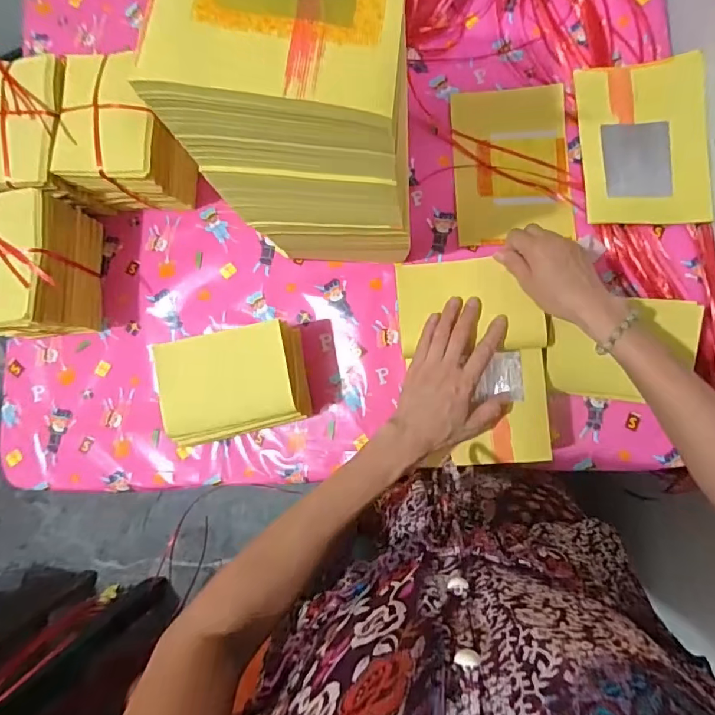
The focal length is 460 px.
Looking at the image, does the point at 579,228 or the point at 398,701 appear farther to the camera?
the point at 579,228

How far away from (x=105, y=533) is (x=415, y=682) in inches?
60.23

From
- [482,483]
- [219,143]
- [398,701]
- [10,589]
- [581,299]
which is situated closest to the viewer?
[398,701]

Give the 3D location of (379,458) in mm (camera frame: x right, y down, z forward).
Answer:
(23, 90, 448)

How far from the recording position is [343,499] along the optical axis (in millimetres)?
423

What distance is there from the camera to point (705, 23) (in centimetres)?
56.7

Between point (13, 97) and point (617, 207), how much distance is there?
0.773 m

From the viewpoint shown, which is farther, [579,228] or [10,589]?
[10,589]

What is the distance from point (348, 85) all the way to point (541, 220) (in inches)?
16.24

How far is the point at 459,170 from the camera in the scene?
2.049ft

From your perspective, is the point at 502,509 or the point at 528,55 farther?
the point at 528,55

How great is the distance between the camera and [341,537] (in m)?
0.457

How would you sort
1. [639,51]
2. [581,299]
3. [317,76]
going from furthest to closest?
1. [639,51]
2. [581,299]
3. [317,76]

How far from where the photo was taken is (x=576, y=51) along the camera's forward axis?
23.27 inches

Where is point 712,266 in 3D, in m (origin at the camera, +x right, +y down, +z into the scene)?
(0.470, -0.121, 0.558)

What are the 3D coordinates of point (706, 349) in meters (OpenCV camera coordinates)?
(0.449, -0.012, 0.556)

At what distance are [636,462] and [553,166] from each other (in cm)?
41.2

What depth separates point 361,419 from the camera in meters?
0.645

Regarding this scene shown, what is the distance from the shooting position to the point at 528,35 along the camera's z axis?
60.6 cm

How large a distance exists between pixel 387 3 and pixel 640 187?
0.463m

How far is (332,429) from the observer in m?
0.656

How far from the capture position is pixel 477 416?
479mm

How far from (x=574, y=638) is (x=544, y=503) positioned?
0.242 m
